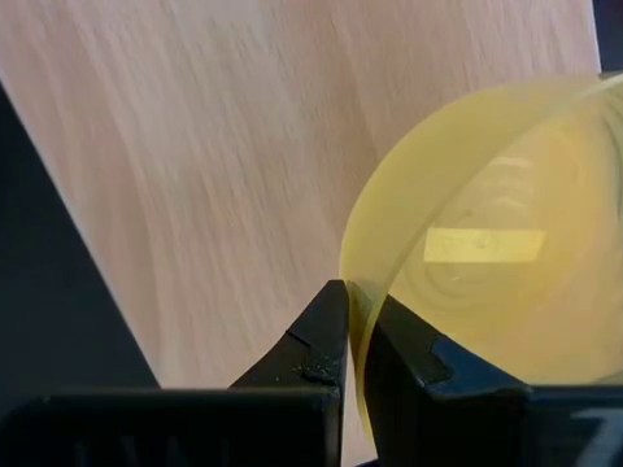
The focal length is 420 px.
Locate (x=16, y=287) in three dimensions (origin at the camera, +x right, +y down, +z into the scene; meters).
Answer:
(-0.122, 0.022, 0.175)

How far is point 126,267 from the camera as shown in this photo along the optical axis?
157 millimetres

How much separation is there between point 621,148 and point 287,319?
0.127 m

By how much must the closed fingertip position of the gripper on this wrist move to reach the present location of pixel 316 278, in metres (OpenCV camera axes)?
(-0.010, -0.001, 0.054)

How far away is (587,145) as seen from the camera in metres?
0.129

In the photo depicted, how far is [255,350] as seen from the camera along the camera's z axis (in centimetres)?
16.9

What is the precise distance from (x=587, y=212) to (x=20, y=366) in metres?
0.234

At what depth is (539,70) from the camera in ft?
0.494

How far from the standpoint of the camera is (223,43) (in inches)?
5.54

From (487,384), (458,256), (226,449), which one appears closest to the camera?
(226,449)

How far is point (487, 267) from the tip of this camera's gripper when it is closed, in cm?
5.9

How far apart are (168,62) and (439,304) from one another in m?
0.122

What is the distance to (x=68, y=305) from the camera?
0.178 metres

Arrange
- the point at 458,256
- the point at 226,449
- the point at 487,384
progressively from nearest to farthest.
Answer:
the point at 226,449, the point at 487,384, the point at 458,256

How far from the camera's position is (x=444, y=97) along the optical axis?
0.493 feet

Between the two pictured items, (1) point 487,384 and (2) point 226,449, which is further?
(1) point 487,384

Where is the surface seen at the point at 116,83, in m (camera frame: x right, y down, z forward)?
(-0.065, -0.050, 0.141)

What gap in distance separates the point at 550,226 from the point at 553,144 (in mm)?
28

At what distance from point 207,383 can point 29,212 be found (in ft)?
0.319

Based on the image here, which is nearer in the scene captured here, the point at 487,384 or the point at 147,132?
the point at 487,384

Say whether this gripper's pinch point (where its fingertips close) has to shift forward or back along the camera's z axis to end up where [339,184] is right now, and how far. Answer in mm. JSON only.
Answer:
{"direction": "forward", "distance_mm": 46}

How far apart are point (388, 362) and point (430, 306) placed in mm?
77

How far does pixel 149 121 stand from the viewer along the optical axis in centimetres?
14.5

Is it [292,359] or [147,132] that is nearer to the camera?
[292,359]

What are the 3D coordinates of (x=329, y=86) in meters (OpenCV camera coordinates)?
(0.006, -0.051, 0.146)

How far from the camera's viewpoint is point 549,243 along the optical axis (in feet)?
0.467

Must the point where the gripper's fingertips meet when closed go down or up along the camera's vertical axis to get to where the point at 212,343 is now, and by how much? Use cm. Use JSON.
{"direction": "down", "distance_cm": 2.5}
